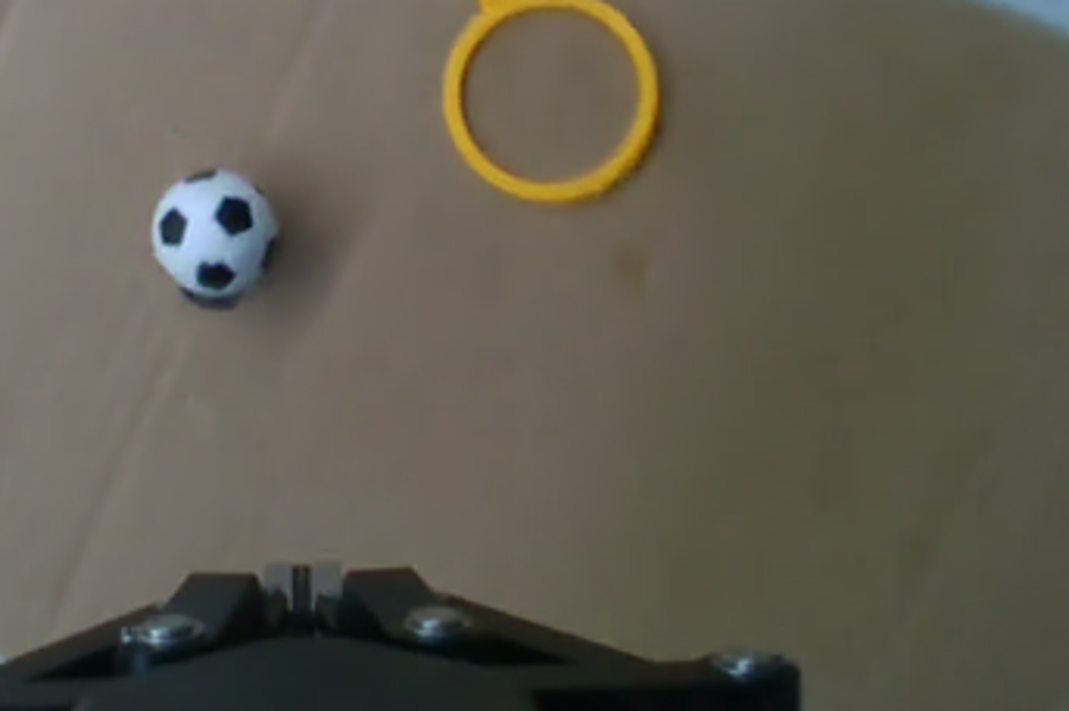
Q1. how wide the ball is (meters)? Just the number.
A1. 0.032

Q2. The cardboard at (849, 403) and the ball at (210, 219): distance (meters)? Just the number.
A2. 0.188

